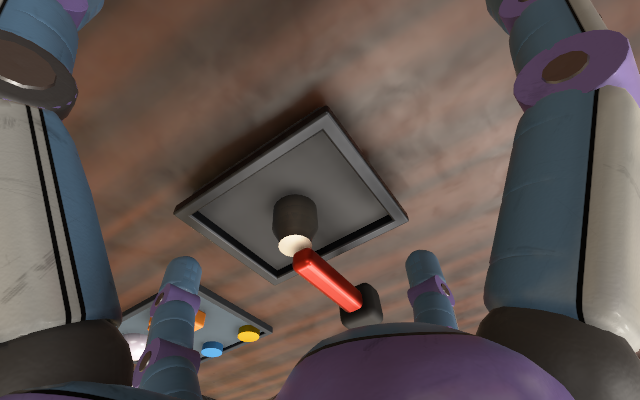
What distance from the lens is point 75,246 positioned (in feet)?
0.183

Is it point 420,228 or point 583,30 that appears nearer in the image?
point 583,30

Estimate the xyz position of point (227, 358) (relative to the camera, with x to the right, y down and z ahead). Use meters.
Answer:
(-0.120, 0.205, 0.433)

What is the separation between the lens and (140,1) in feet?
0.553

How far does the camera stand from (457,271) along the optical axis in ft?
1.101

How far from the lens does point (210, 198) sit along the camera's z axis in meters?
0.222

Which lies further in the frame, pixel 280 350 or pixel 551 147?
pixel 280 350

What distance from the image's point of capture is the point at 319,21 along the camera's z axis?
179mm

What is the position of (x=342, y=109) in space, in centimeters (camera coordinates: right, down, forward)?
(1.4, -5.8, 21.3)

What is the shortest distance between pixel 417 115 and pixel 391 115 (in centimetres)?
1.7

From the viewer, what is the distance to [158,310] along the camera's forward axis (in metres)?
0.177

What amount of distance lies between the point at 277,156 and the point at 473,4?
0.135 meters

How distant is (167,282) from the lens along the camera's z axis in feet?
0.638

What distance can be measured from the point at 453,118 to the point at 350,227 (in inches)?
4.19

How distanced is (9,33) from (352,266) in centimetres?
28.6

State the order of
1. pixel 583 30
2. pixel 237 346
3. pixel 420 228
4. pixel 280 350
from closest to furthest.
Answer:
pixel 583 30
pixel 420 228
pixel 237 346
pixel 280 350

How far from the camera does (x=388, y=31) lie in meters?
0.184

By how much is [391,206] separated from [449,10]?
12.2 centimetres

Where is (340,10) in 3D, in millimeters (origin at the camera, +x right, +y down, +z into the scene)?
(11, -100, 176)

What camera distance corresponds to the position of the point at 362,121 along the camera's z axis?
22.0 cm

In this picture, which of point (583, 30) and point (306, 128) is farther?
point (306, 128)

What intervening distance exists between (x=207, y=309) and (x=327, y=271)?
187 mm

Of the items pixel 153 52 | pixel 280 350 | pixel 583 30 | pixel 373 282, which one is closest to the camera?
pixel 583 30
